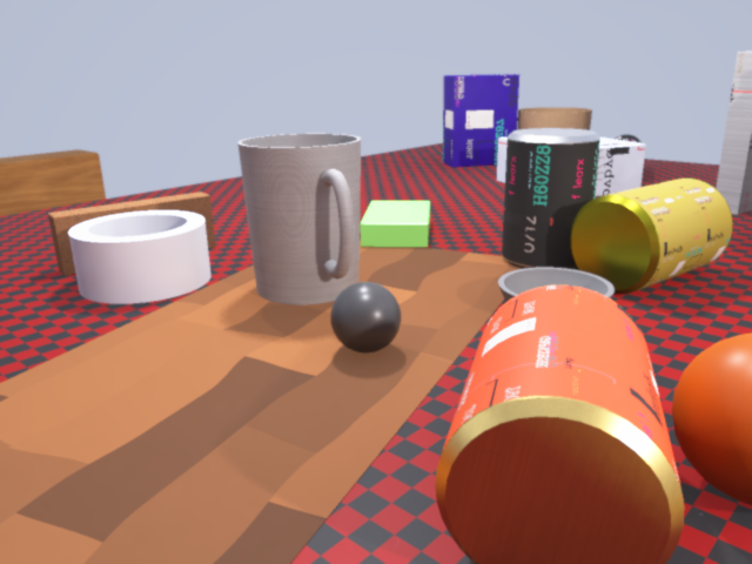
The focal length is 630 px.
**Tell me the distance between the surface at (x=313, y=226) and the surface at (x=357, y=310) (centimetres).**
Approx. 10.4 cm.

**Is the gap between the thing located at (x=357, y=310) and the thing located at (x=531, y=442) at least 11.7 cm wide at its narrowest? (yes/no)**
No.

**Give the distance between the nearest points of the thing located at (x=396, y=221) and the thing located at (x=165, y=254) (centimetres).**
Approx. 14.5 cm.

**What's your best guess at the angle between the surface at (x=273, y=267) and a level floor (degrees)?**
Approx. 87°.

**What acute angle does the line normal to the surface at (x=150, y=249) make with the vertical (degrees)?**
Approx. 90°.

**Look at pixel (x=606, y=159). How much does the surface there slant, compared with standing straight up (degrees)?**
Approx. 0°.

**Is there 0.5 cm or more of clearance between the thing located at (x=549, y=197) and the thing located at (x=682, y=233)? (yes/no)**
Yes.

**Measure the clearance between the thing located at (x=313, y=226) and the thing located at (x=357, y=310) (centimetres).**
Approx. 4.0 cm.

